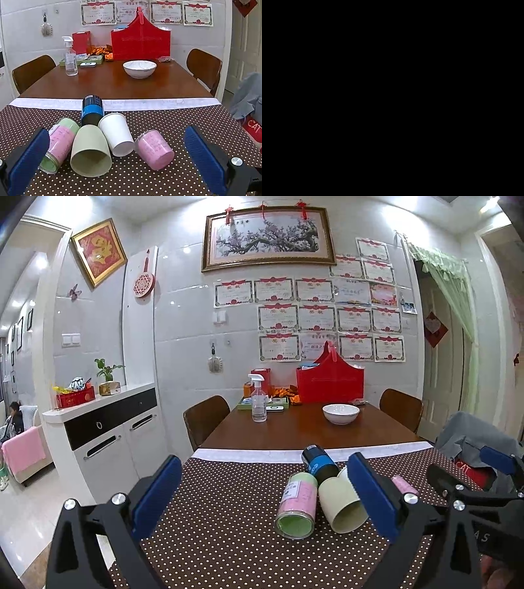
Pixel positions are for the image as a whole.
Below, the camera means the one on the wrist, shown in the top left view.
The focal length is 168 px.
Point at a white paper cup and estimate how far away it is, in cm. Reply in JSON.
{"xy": [117, 134], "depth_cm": 34.6}
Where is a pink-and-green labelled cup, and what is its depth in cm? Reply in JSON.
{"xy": [59, 143], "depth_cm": 31.3}
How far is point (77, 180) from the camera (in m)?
0.285
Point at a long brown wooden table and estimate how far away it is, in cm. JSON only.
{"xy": [115, 83], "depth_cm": 75.6}
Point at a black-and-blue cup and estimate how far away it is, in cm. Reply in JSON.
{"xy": [92, 109], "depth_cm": 43.4}
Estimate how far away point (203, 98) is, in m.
0.570
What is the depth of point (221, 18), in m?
1.182
